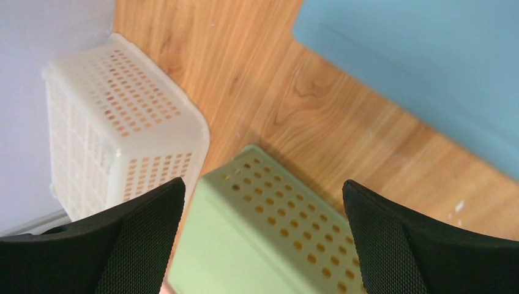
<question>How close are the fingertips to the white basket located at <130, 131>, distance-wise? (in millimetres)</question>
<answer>222</answer>
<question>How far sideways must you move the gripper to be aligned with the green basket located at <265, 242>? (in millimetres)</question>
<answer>right: 2</answer>
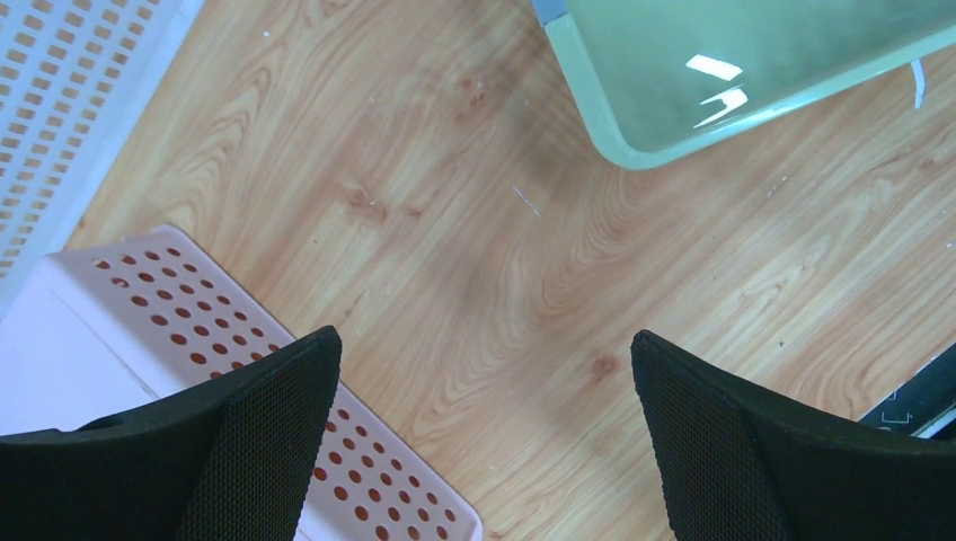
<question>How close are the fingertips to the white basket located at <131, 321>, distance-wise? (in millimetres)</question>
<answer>204</answer>
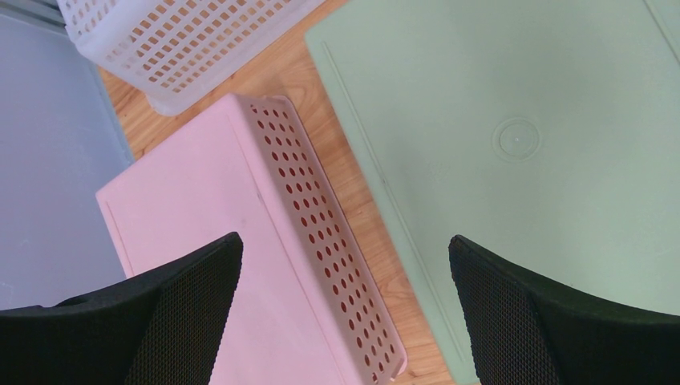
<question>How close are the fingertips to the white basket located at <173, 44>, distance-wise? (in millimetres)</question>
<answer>288</answer>
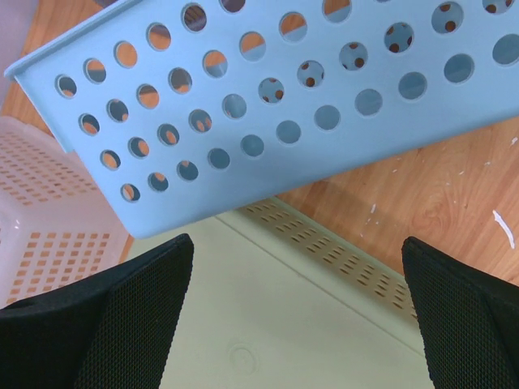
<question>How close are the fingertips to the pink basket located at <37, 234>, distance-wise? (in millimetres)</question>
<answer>306</answer>
